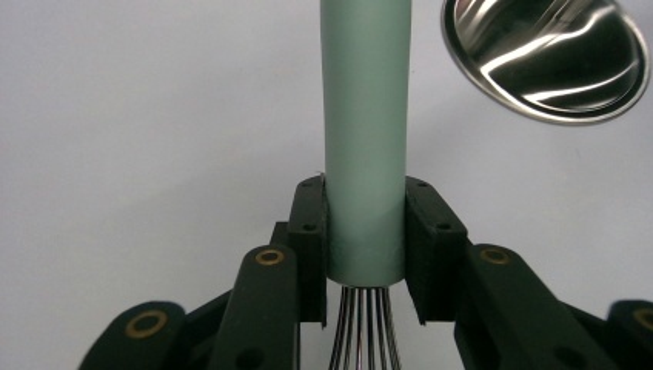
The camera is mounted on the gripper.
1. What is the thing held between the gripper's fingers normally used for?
It looks like a whisk, which is normally used for beating or mixing ingredients.
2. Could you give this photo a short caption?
Robot gripper holding a green-handled whisk
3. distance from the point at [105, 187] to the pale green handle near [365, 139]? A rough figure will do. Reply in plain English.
Going straight from the point at [105, 187] to the pale green handle near [365, 139] covers 159 mm.
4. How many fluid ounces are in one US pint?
16 fluid ounces
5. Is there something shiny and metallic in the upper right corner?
Yes, there is a shiny, rounded metal object in the upper right.
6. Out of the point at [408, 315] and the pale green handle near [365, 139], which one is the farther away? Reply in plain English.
Between the point at [408, 315] and the pale green handle near [365, 139], the object deeper in the scene is the point at [408, 315].
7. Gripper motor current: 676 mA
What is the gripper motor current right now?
676 mA
